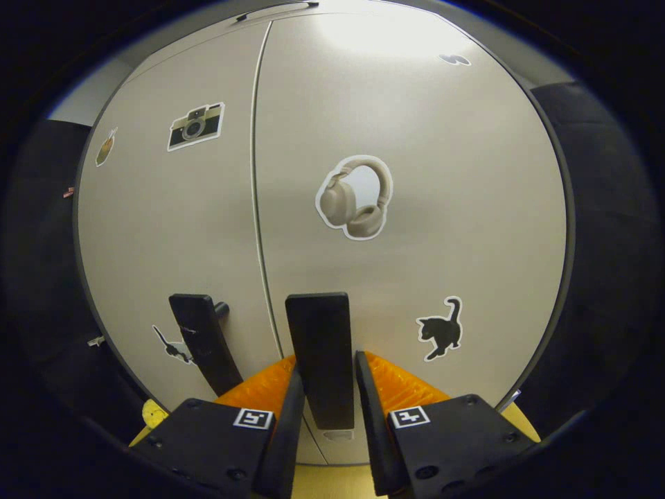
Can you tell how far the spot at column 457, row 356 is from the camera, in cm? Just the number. 14.1
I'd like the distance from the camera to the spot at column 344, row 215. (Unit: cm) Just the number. 12.5
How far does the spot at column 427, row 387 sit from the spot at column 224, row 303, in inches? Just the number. 5.4
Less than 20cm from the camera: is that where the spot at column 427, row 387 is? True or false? True
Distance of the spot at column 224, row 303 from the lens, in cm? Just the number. 13.5
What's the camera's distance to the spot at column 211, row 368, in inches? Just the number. 4.2
